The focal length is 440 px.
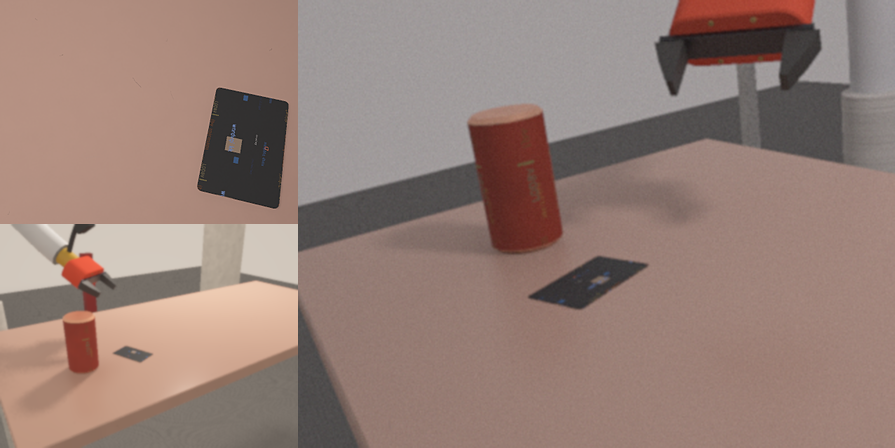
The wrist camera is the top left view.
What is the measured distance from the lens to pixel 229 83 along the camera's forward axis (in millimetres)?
341

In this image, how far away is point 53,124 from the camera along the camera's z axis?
0.315 metres

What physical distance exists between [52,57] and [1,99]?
0.173ft

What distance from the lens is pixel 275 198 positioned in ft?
0.955

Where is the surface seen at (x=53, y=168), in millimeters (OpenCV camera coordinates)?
(-65, 39, 296)

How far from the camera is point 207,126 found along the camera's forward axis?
0.319 m

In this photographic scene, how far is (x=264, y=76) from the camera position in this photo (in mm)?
346

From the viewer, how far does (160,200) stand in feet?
0.944

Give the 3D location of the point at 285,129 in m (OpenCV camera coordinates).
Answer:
(0.098, 0.013, 0.320)

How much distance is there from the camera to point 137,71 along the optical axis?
34.4 centimetres

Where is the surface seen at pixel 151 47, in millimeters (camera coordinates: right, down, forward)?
(2, -52, 357)

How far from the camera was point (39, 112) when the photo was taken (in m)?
0.320

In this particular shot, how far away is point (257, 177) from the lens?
11.76 inches
